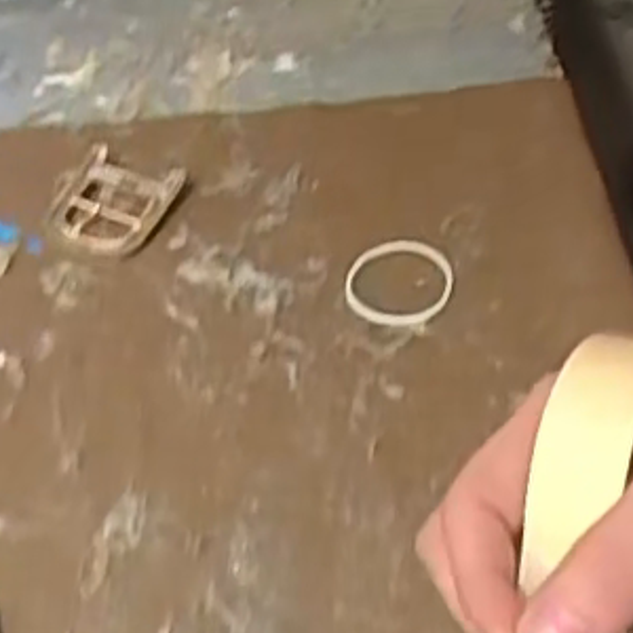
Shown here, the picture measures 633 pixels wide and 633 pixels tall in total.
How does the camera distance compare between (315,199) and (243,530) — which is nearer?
(243,530)

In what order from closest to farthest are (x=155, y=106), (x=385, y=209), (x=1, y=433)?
(x=1, y=433) < (x=385, y=209) < (x=155, y=106)

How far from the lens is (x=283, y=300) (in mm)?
450

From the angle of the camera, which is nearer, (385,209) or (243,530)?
(243,530)

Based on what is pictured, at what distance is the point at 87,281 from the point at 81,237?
0.092ft

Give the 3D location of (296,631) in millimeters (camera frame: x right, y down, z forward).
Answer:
(-6, 96, 368)

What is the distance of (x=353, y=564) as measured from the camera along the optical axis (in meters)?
0.38

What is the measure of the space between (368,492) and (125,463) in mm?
85

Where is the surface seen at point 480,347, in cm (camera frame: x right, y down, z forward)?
(5.9, 1.1, 42.8)

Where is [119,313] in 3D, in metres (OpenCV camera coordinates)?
(-0.076, -0.002, 0.454)

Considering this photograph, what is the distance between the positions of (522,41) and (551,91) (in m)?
0.04

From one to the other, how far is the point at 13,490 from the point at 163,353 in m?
0.07

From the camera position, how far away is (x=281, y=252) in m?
0.47

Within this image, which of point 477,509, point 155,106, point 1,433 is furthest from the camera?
point 155,106

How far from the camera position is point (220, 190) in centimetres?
49.2

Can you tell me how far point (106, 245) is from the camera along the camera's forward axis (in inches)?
18.78

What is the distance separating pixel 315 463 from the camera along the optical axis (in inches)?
15.94

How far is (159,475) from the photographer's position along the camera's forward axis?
1.339ft

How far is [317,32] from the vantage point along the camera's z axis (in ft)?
1.83

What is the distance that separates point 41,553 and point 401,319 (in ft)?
0.49

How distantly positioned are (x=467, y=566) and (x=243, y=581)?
0.335 ft

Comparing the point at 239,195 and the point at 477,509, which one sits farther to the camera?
the point at 239,195

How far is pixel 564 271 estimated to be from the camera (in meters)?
0.44
